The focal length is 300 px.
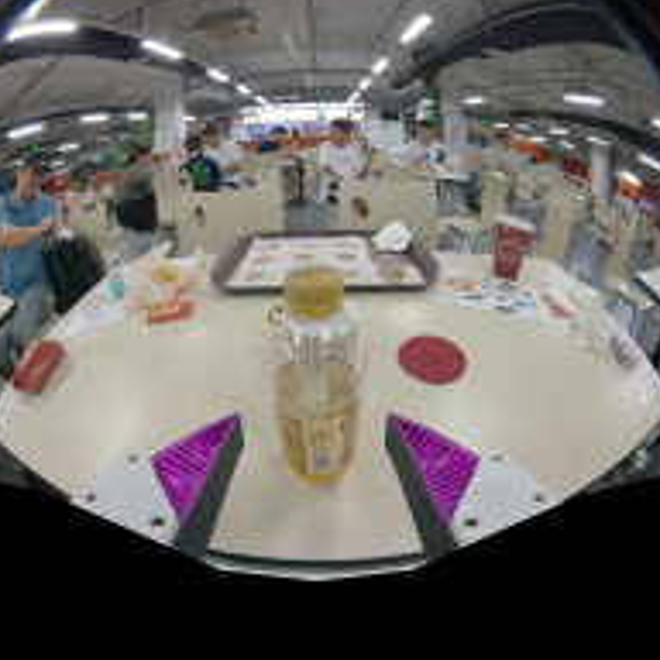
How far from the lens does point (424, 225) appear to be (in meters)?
0.898

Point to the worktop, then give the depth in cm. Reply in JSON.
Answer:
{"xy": [139, 390], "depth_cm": 30.5}

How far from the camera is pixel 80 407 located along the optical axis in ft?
0.873

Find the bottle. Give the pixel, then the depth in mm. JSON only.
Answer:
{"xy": [314, 383], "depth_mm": 163}

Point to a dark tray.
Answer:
[321, 262]

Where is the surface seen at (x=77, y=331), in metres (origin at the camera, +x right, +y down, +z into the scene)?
(-0.450, 0.014, 0.393)

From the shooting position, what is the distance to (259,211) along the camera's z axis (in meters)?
0.821

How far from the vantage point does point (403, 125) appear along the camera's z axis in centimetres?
595.1

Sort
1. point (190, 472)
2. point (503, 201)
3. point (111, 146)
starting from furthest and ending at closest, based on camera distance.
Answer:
1. point (111, 146)
2. point (503, 201)
3. point (190, 472)

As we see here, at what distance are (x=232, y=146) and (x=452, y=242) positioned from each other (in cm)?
240.4

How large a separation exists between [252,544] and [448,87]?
7.450 m

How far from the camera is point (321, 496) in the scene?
22.0 centimetres

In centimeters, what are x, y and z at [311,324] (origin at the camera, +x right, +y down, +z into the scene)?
(-1.0, -0.3, 15.4)

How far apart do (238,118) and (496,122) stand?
6.271 m

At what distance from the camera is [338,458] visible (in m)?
0.207

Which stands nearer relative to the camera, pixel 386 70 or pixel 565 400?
pixel 565 400

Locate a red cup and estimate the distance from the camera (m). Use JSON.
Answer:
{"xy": [510, 249], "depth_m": 0.506}

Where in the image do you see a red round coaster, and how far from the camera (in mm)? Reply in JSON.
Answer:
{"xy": [434, 359], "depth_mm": 358}

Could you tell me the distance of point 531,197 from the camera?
3.569m

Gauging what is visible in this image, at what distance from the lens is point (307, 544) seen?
0.602 ft

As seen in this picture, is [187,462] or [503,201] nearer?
[187,462]

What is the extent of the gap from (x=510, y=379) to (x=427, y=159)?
2.401m
